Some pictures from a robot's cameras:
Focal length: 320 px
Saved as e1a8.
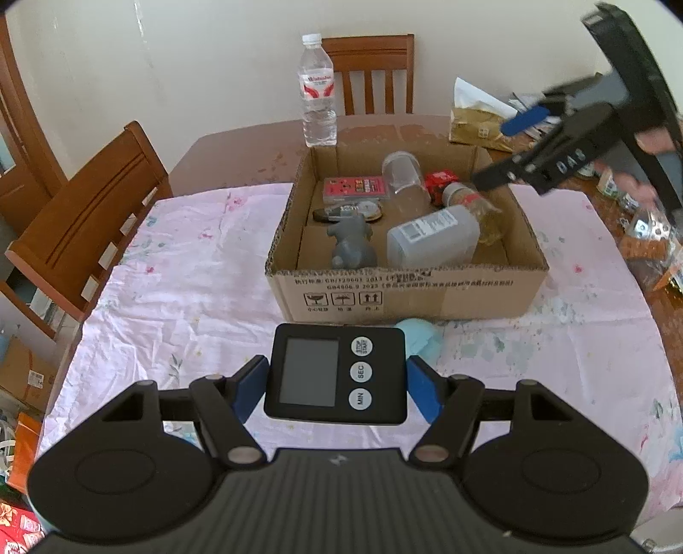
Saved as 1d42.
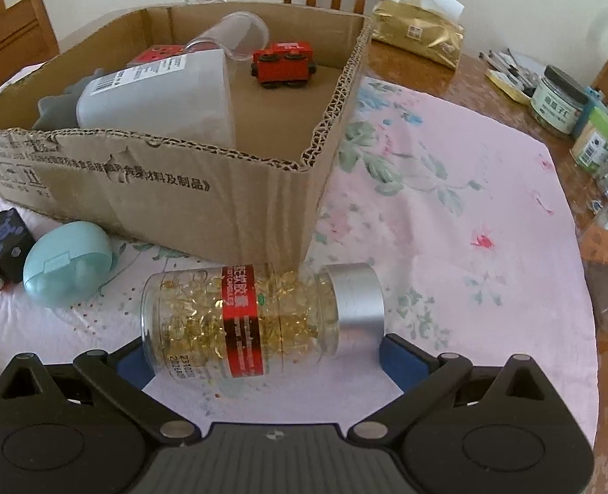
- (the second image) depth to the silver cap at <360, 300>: 4.5 inches
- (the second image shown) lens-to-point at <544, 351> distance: 6.1 inches
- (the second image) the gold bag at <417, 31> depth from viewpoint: 13.7 inches
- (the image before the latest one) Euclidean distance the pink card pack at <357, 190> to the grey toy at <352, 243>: 6.1 inches
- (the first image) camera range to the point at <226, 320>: 12.7 inches
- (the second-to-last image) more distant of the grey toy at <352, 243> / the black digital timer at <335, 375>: The grey toy
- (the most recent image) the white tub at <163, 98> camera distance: 5.4 inches
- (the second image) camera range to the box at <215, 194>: 4.6 inches
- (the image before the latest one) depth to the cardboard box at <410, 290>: 10.4 inches
